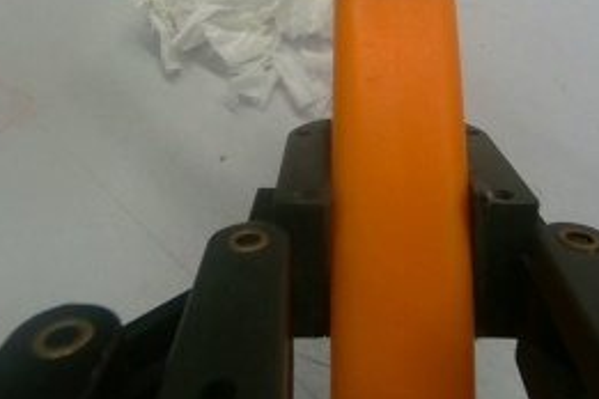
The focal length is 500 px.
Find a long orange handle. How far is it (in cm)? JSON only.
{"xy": [402, 324], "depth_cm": 7.4}
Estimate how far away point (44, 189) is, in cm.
22.3
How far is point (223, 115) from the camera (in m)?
0.24
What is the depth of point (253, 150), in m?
0.23
